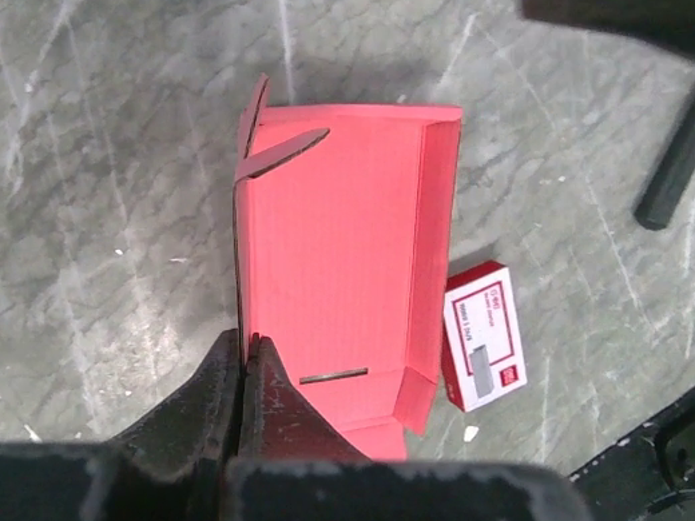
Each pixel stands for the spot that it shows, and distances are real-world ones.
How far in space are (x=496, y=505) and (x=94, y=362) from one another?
233 mm

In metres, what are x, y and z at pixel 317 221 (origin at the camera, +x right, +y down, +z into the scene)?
(-0.014, -0.017, 0.251)

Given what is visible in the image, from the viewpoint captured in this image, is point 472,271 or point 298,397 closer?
point 298,397

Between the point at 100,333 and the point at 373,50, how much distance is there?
0.538 ft

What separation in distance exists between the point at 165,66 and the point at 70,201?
0.063 m

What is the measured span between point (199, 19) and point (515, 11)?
0.453 feet

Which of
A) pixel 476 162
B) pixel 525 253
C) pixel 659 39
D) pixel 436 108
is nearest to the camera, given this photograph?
pixel 659 39

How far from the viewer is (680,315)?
1.172ft

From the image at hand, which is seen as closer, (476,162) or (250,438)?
(250,438)

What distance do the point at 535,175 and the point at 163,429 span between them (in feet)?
0.818

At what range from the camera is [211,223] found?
0.237 m

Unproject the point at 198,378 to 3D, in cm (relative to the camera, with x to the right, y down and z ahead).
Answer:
(-2.8, 2.2, 10.5)

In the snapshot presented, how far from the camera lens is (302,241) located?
251 millimetres

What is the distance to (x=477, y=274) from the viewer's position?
0.929 ft

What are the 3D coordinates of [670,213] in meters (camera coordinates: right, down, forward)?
(0.162, -0.024, 0.315)

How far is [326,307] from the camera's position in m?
0.264

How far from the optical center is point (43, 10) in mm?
193

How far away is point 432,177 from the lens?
0.259 metres

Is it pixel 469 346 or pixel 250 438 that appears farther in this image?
pixel 469 346

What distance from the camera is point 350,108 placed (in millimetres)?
226

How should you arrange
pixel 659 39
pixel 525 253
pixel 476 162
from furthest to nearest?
pixel 525 253 → pixel 476 162 → pixel 659 39

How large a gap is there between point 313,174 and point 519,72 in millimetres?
107

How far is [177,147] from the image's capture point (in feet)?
0.733
